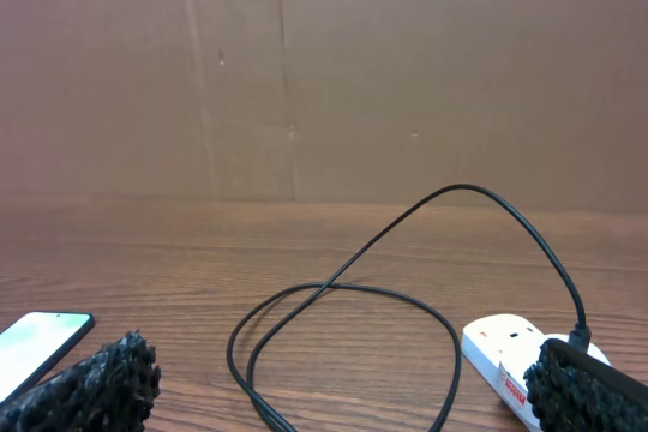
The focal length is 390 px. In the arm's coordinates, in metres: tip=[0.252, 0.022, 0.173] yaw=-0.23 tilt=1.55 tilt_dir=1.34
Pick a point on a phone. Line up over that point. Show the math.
Phone: at (12, 361)
Going straight down, the gripper lands: below the picture
Gap right in the picture ~ -0.294 m
Gap up in the picture ~ 0.171 m
Picture right, in the arm's axes = (cos(yaw), sin(yaw)) = (cos(-0.23), sin(-0.23)) = (0.974, -0.228)
Picture up, in the arm's axes = (-sin(yaw), cos(yaw)) = (0.228, 0.974)
Move = gap right * picture right + gap up * picture up = -0.294 * (0.974, -0.228) + 0.171 * (0.228, 0.974) = (-0.247, 0.234) m
Goal = tip + move = (0.252, 0.022) + (-0.247, 0.234) = (0.005, 0.256) m
Length of the move = sqrt((-0.247)**2 + 0.234**2) = 0.340 m
Lined up to begin with (within 0.02 m)? 0.340 >= 0.02, so no
